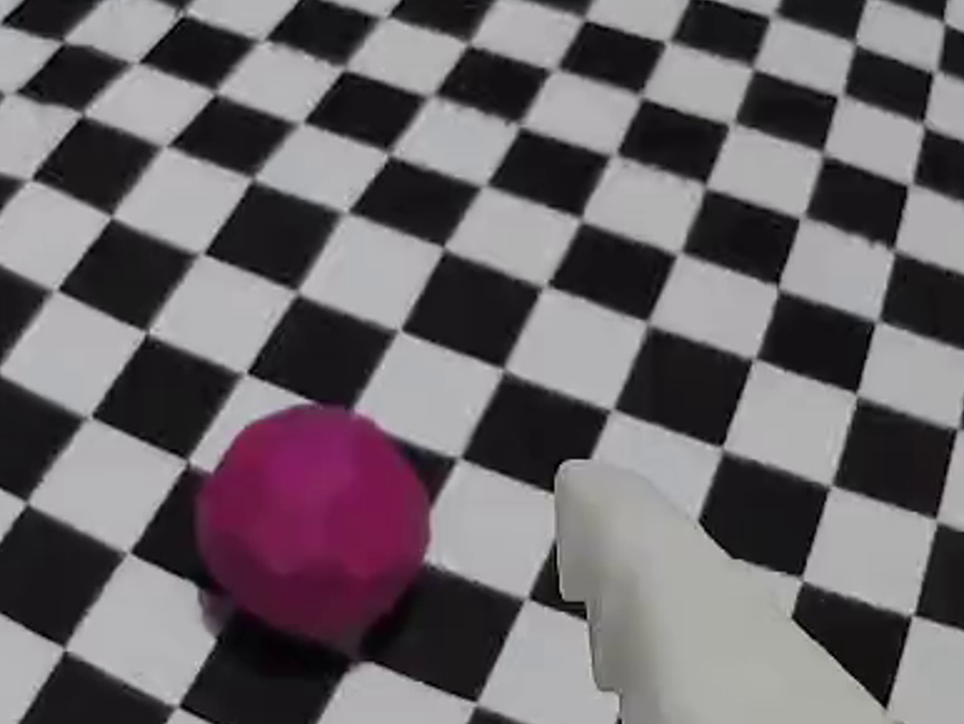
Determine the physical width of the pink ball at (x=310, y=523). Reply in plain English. The pink ball at (x=310, y=523) measures 3.2 cm across.
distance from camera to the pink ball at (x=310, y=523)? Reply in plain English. The distance between the lens and the pink ball at (x=310, y=523) is 18.2 cm.
